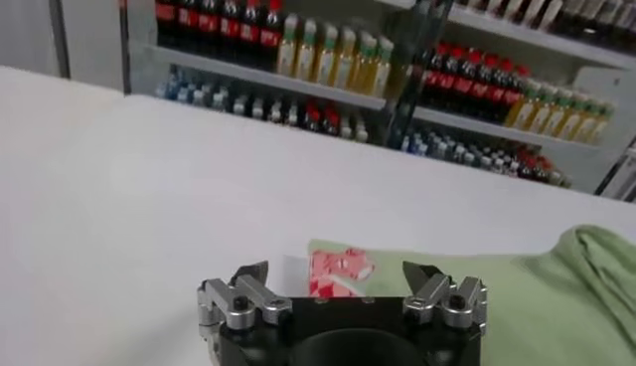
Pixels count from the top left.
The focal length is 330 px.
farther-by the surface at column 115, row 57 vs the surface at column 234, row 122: 118.8 centimeters
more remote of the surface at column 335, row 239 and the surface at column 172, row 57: the surface at column 172, row 57
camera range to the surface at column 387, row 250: 35.6 centimeters
